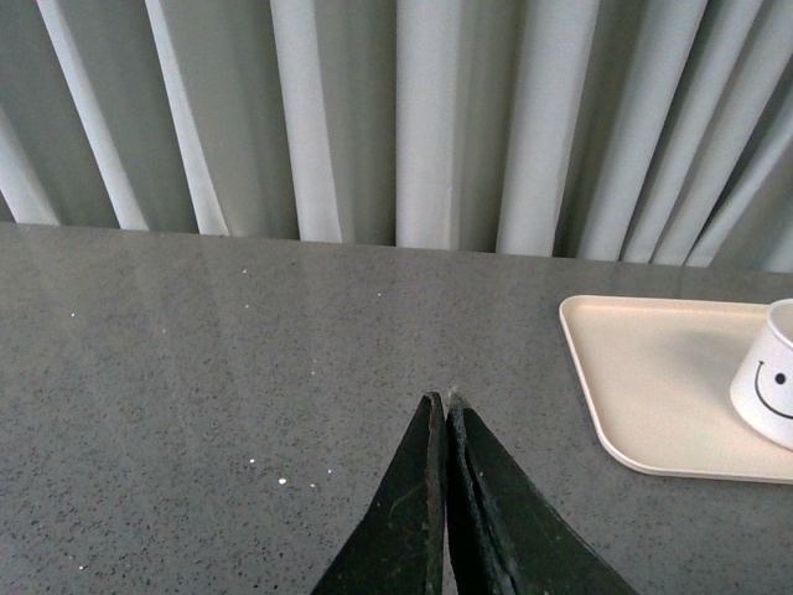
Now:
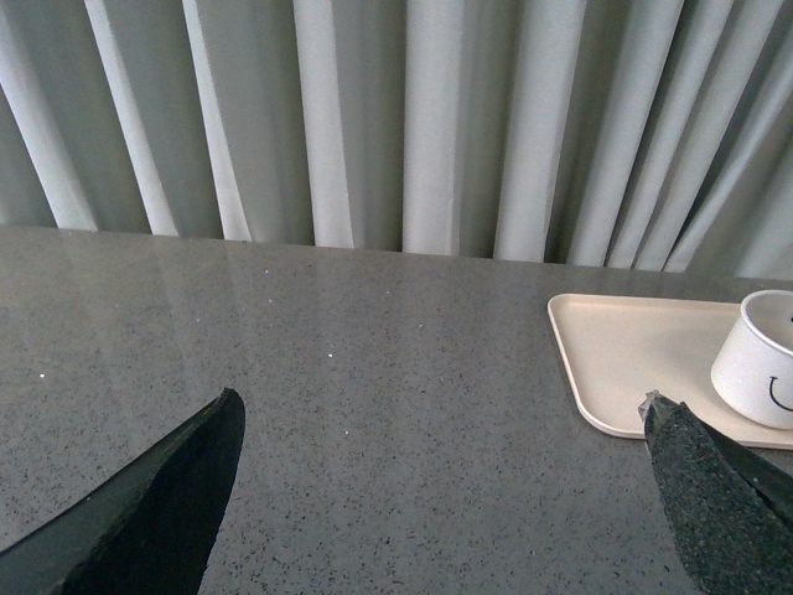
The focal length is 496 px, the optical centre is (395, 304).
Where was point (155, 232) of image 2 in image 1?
[123, 226]
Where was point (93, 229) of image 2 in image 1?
[54, 224]
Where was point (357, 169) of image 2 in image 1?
[344, 155]
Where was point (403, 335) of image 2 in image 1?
[396, 346]
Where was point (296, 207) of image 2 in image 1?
[278, 198]
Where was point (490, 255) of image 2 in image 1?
[492, 249]
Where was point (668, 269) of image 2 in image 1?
[691, 263]
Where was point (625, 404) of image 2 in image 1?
[648, 431]
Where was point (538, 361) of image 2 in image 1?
[549, 377]
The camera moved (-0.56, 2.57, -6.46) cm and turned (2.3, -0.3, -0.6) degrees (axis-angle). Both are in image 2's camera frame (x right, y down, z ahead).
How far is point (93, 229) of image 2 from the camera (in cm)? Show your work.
Same point in image 1: (54, 224)
Lens distortion: small
With the camera's turn undone = (54, 224) rotated by (-2.3, 0.3, 0.6) degrees = (61, 241)
Parallax in x = 61 - 93 = -32 px
Pixels from centre = 61 - 395 = -334 px
Depth = (focal length × move right - pixels from centre × move ahead) / parallax = (496 × (-0.56) - (-334) × (-6.46)) / (-32) = (-277.76 - 2157.64) / (-32) = -2435.4 / (-32) = 76.1 cm
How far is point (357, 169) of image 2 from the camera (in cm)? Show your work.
Same point in image 1: (344, 155)
Lens distortion: small
With the camera's turn undone = (344, 155) rotated by (-2.3, 0.3, 0.6) degrees = (349, 176)
Parallax in x = 349 - 357 = -8 px, too small to triangulate
Depth ≈ 65.6 cm
